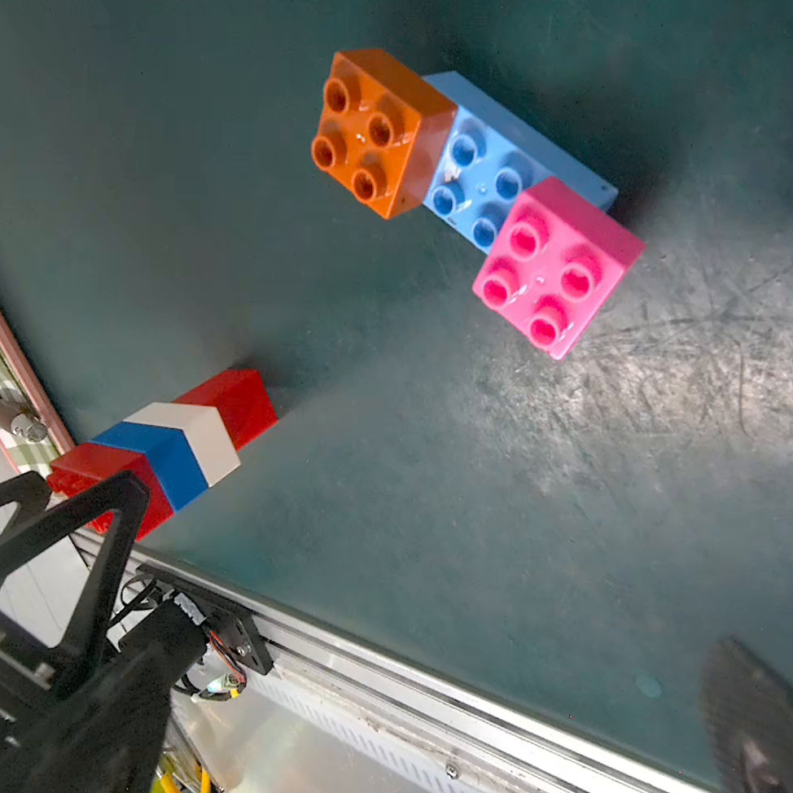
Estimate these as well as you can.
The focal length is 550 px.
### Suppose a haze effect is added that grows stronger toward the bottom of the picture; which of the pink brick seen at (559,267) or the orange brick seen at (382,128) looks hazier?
The pink brick.

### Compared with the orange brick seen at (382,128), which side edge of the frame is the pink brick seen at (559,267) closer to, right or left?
Right.

